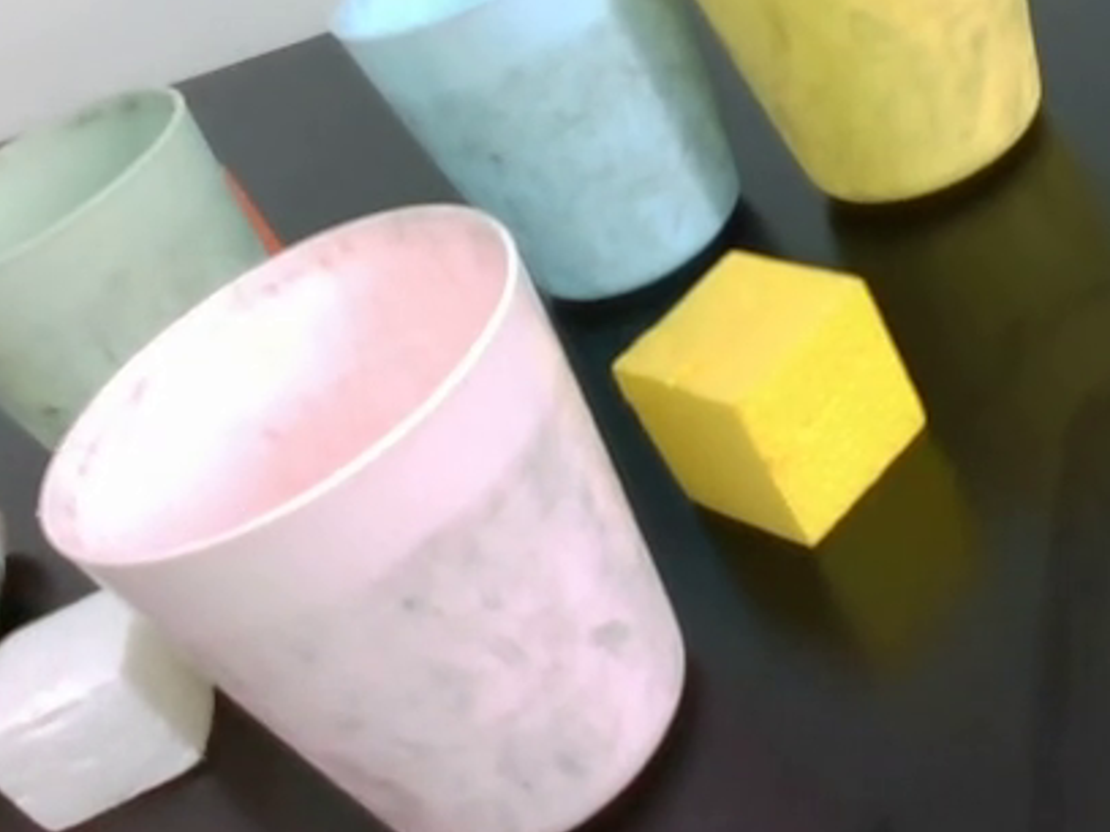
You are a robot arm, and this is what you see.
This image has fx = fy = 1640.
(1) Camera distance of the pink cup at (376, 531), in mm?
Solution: about 213 millimeters
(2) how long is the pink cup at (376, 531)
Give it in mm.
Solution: about 105 millimeters
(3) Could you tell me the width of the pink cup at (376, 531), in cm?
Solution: about 6.7 centimeters
